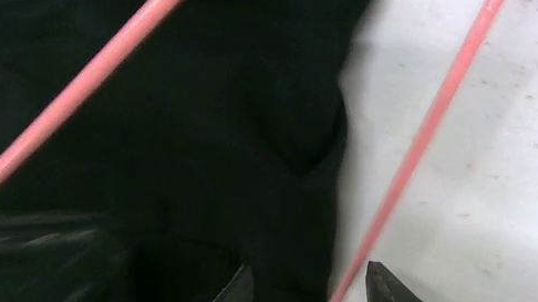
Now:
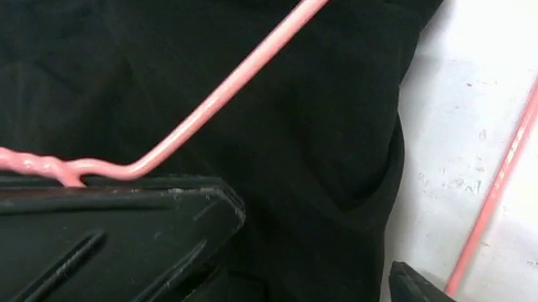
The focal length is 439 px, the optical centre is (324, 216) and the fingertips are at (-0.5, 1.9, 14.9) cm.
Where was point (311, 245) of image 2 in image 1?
[270, 206]
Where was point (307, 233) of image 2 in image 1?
[266, 196]
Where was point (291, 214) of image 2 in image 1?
[252, 181]
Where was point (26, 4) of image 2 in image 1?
out of view
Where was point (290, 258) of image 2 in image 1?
[252, 221]
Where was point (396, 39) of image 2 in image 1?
[336, 26]
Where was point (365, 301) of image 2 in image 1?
[321, 256]
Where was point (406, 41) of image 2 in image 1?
[345, 28]
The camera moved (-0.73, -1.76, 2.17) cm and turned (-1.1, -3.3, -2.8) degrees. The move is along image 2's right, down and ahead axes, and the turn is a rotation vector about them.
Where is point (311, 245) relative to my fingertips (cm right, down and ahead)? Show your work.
In image 1: (270, 206)
Lens distortion: small
Without the rotation = (270, 206) rotated by (1.1, 3.3, 2.8) degrees = (296, 196)
Parallax in y = 196 − 245 = -49 px
Pixels from centre = 196 − 216 = -20 px
Depth = (focal length × move down − pixels from centre × move ahead) / parallax = (439 × (-1.76) − (-20) × 2.17) / (-49) = (-772.64 − (-43.4)) / (-49) = -729.24 / (-49) = 14.9 cm
Right of the camera = (x − centre x) × depth / focal length = (311 − 324) × 14.9 / 439 = -0.4 cm
Down from the camera = (y − centre y) × depth / focal length = (245 − 216) × 14.9 / 439 = 1.0 cm
From the fingertips = (right, down, depth) − fingertips = (-0.4, 1.0, 14.9) − (-0.5, 1.9, 14.9) = (0.1, -0.9, 0.0) cm
Would closing now pinch that exact spot? maybe
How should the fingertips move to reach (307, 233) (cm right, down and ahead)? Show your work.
In image 1: (266, 196)
Lens distortion: small
Without the rotation = (266, 196) rotated by (1.1, 3.3, 2.8) degrees = (293, 186)
Parallax in y = 186 − 233 = -47 px
Pixels from centre = 186 − 216 = -30 px
Depth = (focal length × move down − pixels from centre × move ahead) / parallax = (439 × (-1.76) − (-30) × 2.17) / (-47) = (-772.64 − (-65.1)) / (-47) = -707.54 / (-47) = 15.1 cm
Right of the camera = (x − centre x) × depth / focal length = (307 − 324) × 15.1 / 439 = -0.6 cm
Down from the camera = (y − centre y) × depth / focal length = (233 − 216) × 15.1 / 439 = 0.6 cm
From the fingertips = (right, down, depth) − fingertips = (-0.6, 0.6, 15.1) − (-0.5, 1.9, 14.9) = (-0.1, -1.3, 0.2) cm
Would closing now pinch that exact spot? maybe
